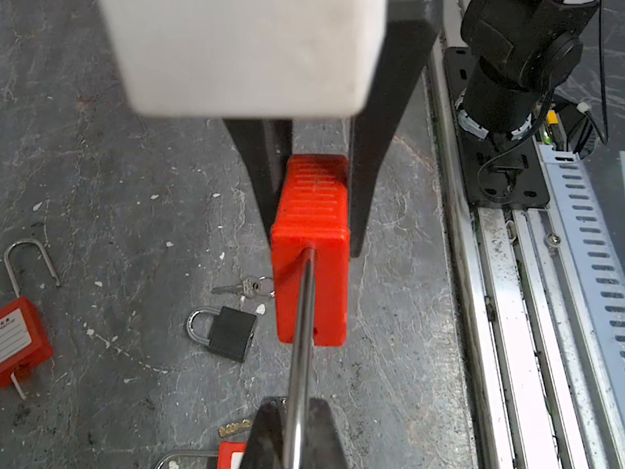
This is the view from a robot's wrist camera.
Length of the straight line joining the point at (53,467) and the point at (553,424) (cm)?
around 34 cm

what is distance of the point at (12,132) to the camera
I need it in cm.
around 43 cm

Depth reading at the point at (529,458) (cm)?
around 32 cm

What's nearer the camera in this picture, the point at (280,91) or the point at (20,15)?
the point at (280,91)

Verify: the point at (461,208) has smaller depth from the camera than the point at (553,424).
no

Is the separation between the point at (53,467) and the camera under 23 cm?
no

